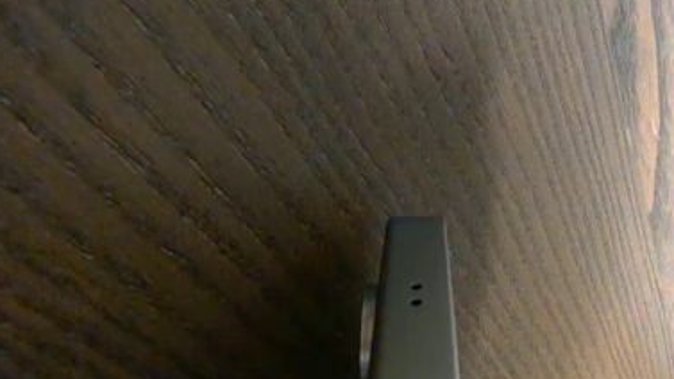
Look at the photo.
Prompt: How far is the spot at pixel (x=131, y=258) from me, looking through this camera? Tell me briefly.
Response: Close to 6.8 centimeters.

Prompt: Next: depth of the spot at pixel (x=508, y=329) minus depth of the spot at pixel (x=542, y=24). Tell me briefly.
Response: 2.1 centimeters.

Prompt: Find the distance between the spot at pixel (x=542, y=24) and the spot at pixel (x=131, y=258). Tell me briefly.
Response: Straight line: 7.6 centimeters.

